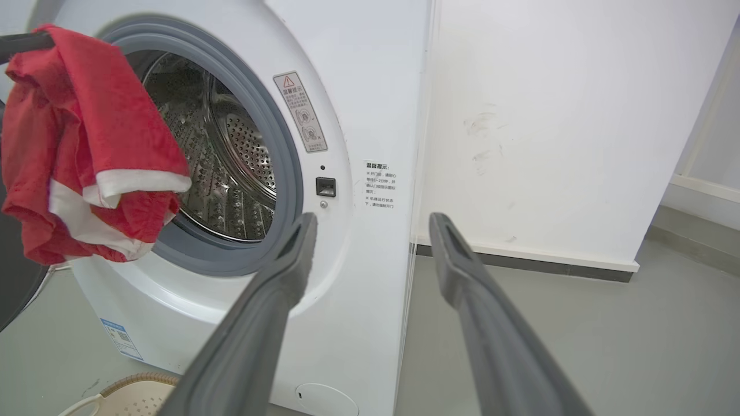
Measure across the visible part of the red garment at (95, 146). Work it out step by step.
Physical size ≈ 18.3 cm
Edges: (93, 38), (97, 254)
Apparent size = √((97 - 93)² + (254 - 38)²) = 216 px
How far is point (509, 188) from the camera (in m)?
0.856
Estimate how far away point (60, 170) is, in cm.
20.6
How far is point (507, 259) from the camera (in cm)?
93.7
